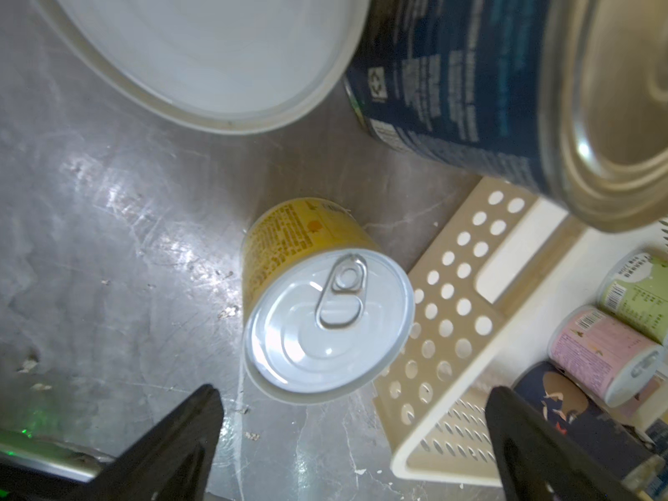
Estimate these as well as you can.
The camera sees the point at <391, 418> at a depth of 15.1 centimetres.
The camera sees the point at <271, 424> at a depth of 22.7 centimetres.
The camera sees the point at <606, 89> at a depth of 5.2 centimetres.
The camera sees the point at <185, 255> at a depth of 15.1 centimetres.
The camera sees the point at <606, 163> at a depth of 6.0 centimetres.
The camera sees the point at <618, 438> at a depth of 24.6 centimetres.
